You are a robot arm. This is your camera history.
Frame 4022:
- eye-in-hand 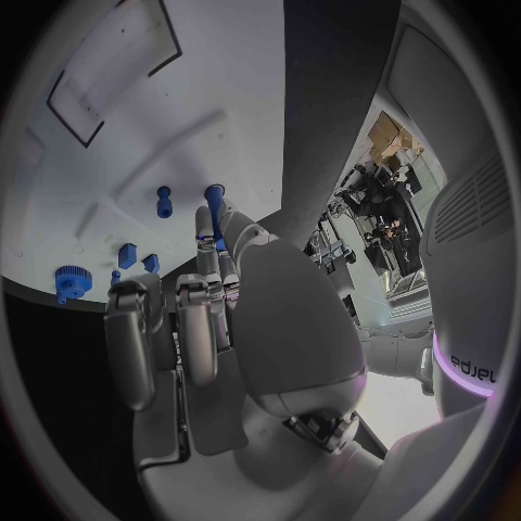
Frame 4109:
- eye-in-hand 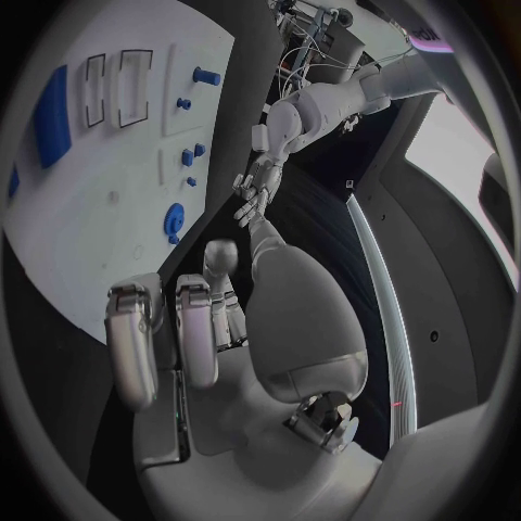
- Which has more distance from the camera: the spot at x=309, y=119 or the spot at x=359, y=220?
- The spot at x=359, y=220.
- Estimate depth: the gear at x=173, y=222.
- 29.1 centimeters.
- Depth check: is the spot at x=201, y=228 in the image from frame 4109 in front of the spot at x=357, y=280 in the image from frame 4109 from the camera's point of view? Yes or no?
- Yes.
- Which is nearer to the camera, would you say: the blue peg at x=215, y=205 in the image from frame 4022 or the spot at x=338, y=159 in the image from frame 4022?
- The blue peg at x=215, y=205 in the image from frame 4022.
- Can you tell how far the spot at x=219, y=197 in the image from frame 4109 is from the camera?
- 58.9 centimeters.
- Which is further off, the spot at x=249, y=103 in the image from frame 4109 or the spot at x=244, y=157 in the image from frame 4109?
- The spot at x=244, y=157 in the image from frame 4109.
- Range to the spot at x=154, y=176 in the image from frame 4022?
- 9.7 centimeters.
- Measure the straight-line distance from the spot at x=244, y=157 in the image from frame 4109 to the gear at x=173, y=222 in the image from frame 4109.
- 52.1 centimeters.
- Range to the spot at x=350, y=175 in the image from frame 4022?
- 174.5 centimeters.
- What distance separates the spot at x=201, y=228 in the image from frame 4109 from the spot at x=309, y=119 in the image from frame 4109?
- 45.1 centimeters.
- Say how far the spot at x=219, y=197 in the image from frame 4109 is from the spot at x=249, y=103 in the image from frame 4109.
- 32.7 centimeters.
